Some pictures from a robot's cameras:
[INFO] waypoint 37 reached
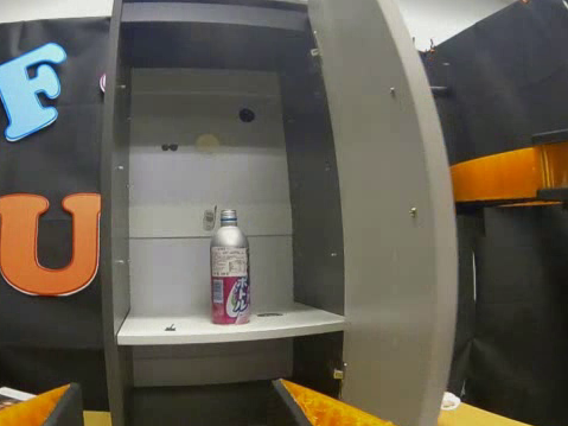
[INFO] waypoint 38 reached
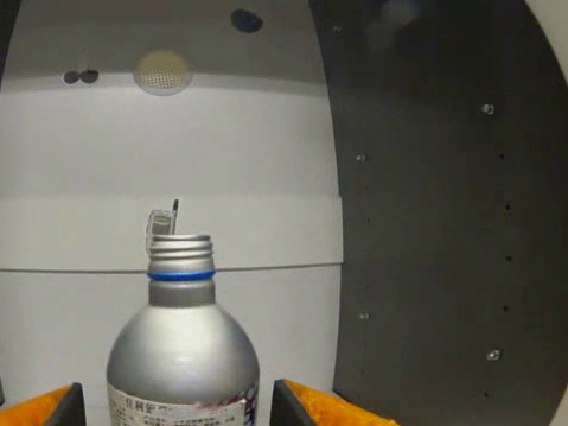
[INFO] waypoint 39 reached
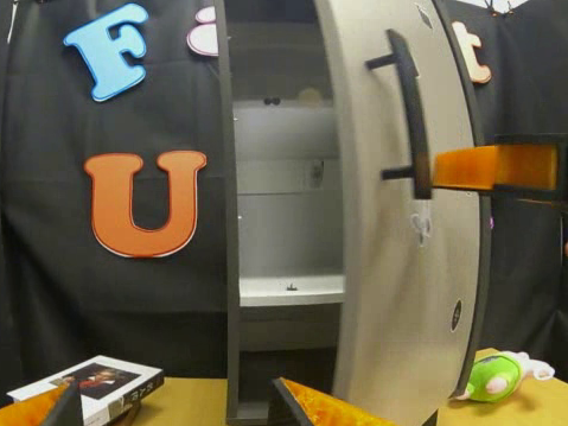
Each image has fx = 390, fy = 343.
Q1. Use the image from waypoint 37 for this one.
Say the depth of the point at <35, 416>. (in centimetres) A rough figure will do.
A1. 9 centimetres

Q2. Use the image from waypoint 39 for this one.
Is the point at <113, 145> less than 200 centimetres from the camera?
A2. yes

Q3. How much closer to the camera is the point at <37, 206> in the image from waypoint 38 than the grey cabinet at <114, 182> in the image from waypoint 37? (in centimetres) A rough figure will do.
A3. 20 centimetres

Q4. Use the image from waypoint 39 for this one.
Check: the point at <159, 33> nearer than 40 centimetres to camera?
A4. no

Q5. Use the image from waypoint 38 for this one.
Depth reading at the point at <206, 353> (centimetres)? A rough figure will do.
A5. 12 centimetres

